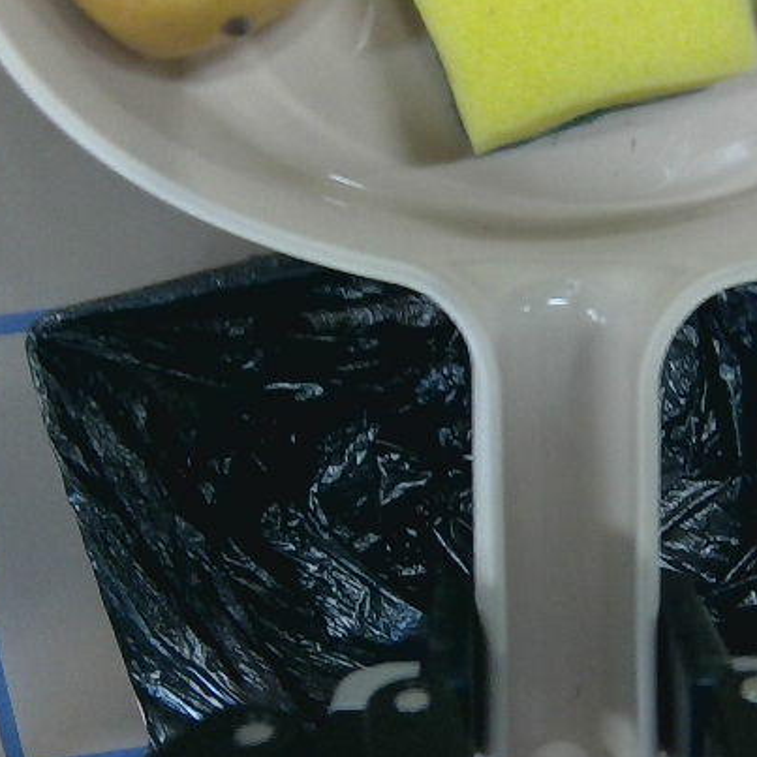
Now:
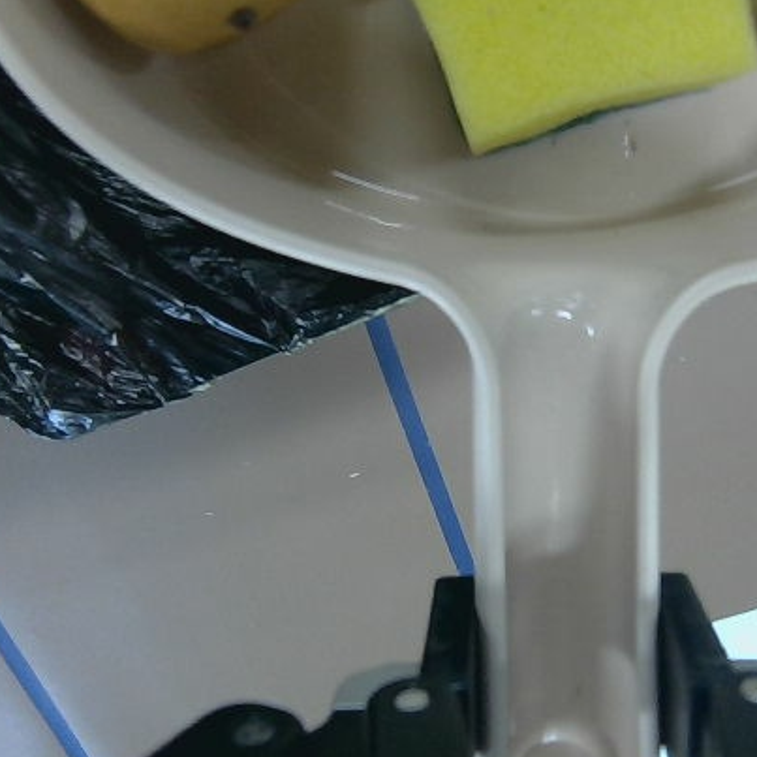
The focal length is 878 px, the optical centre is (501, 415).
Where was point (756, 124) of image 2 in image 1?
out of view
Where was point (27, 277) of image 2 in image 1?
hidden
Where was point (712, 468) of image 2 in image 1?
out of view
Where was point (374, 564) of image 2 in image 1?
out of view
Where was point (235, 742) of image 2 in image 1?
on the gripper
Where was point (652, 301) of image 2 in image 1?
moved
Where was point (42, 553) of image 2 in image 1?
out of view
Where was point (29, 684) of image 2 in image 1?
out of view
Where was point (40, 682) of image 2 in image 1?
out of view
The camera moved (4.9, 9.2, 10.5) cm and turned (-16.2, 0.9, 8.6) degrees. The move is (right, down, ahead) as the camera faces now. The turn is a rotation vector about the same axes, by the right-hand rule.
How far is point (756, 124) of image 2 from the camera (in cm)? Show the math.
In image 1: out of view, so can't triangulate
Depth ≈ 19.8 cm
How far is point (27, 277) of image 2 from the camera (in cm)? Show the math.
In image 1: hidden, so can't triangulate
Depth ≈ 28.2 cm
